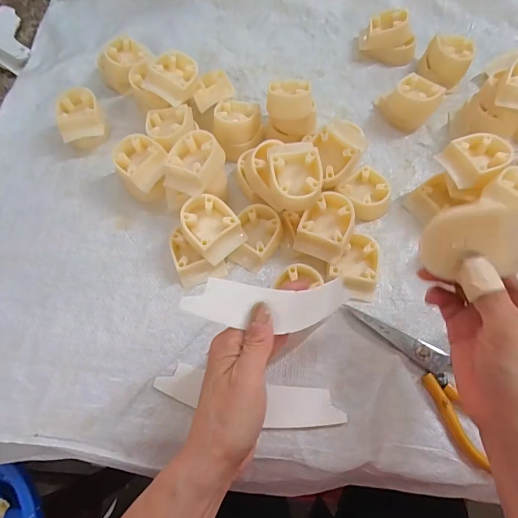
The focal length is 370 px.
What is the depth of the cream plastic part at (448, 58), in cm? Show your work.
Opposite edges: (461, 36), (434, 82)
Physical span ≈ 6.4 cm
Apparent span = sqrt((461 - 434)^2 + (82 - 36)^2) = 53 px
Distance = focal length * physical span / apparent span = 370 * 6.4 / 53 = 44.7 cm
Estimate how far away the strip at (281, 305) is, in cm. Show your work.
Opposite edges: (180, 303), (342, 305)
Physical span ≈ 12.0 cm
Apparent span = sqrt((342 - 180)^2 + (305 - 303)^2) = 162 px
Distance = focal length * physical span / apparent span = 370 * 12.0 / 162 = 27.4 cm
